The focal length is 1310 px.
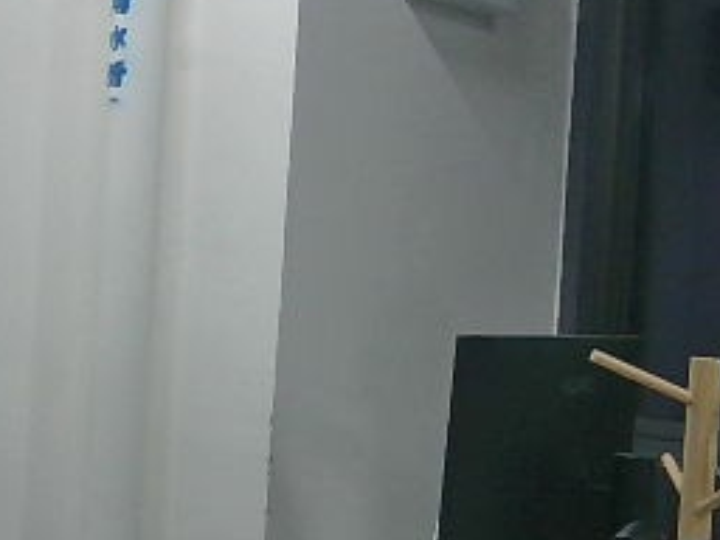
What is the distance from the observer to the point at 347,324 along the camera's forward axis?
2789 millimetres

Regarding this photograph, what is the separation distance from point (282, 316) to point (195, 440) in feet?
1.19

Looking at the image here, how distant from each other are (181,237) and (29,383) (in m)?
0.52

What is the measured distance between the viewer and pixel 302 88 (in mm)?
2670

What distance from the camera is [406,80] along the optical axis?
2.91 meters

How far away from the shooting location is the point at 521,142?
322.7 centimetres

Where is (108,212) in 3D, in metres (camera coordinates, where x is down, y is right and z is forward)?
(-0.126, -0.550, 2.836)

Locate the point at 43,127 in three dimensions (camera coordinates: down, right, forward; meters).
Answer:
(-0.325, -0.724, 2.973)

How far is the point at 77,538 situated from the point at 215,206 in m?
0.81

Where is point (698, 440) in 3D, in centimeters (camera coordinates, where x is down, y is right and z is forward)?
(13.4, 26.5, 103.8)

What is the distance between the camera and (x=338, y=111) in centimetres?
275.4

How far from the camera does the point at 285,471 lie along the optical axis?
267.0 cm

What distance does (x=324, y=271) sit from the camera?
2735mm

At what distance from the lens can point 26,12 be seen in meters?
2.93

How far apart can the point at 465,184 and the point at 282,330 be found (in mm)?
666

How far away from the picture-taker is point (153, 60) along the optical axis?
110.92 inches
